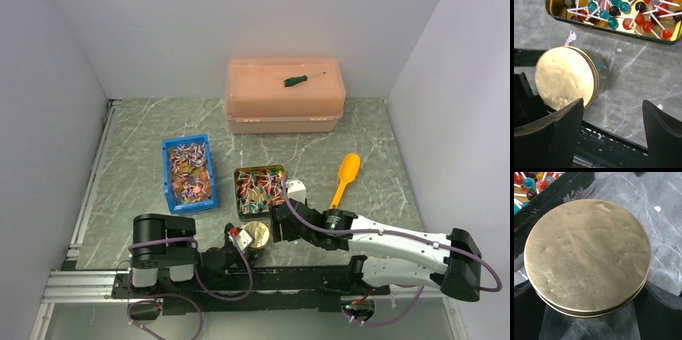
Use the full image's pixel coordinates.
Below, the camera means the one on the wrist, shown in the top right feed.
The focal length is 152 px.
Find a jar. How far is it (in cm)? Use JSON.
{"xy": [565, 77], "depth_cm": 18.4}
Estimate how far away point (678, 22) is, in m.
0.203
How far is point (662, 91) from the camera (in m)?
0.229
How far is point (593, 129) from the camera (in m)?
0.264
